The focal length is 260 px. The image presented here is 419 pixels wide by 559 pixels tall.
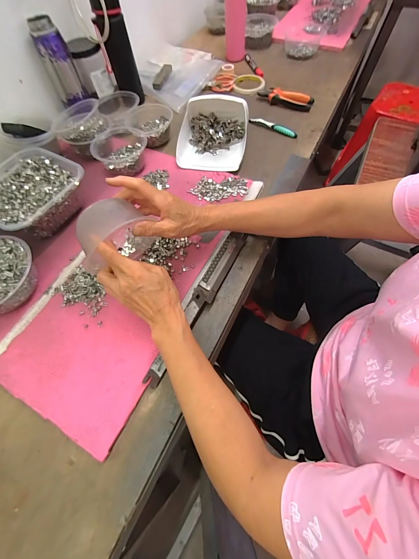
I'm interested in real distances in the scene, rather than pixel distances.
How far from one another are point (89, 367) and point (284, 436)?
35.9cm

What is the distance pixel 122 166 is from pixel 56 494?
52.7 centimetres

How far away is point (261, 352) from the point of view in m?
0.606

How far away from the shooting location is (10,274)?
1.338 ft

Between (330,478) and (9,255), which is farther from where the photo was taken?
(9,255)

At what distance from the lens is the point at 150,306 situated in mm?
352

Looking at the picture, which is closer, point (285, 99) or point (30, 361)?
point (30, 361)

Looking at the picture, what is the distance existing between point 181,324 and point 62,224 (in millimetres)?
333

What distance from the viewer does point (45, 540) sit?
0.324 m

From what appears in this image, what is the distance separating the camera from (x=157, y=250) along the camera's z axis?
0.466m

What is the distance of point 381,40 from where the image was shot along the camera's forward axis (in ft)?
3.609

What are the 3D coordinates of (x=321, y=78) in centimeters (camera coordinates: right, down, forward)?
(33.1, -60.2, 71.2)

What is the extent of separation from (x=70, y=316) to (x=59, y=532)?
9.94 inches

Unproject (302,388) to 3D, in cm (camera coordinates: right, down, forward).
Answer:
(16.2, 18.3, 47.0)

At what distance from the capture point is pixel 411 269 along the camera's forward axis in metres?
0.298

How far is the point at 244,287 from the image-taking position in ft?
1.470

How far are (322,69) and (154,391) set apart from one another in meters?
0.975

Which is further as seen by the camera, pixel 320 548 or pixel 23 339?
pixel 23 339

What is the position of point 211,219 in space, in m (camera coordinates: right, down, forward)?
(0.004, -0.097, 0.400)

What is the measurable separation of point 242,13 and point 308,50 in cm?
23.6

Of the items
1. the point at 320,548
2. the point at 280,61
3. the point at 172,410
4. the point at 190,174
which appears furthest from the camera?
the point at 280,61

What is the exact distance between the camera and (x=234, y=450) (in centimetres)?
29.9

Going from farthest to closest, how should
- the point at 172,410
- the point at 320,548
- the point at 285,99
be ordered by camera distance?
the point at 285,99, the point at 172,410, the point at 320,548
